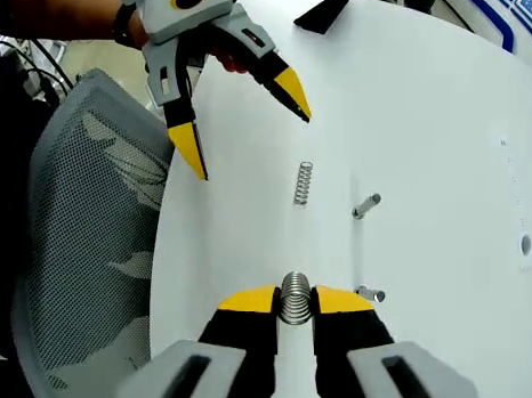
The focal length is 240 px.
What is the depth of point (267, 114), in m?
0.33
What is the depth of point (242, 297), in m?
0.09
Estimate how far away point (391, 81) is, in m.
0.38
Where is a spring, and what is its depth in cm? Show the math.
Pixel: (305, 168)
Edge pixels: (299, 204), (306, 162)
Span in pixels = √((306 - 299)² + (204 - 162)²) = 43 px
Real span ≈ 5.3 cm
Depth = focal length · real span / span in pixels = 240 · 5.3 / 43 = 29.6 cm
